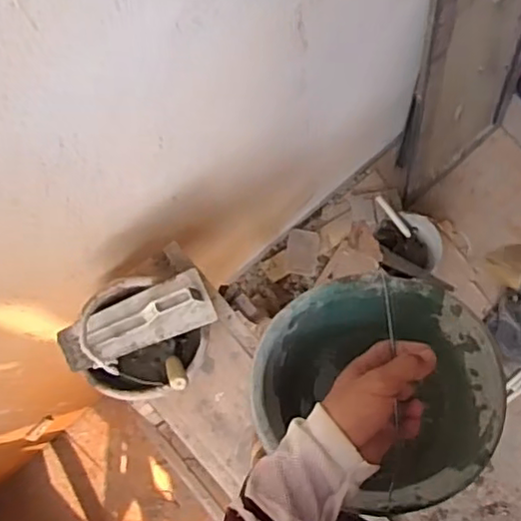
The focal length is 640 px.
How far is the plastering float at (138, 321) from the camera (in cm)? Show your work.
Edges: (66, 360), (204, 287)
True span ≈ 31.0 cm
Apparent span = √((204 − 66)² + (360 − 287)²) = 156 px
Distance from the camera = focal length × true span / apparent span = 640 × 31.0 / 156 = 127.2 cm
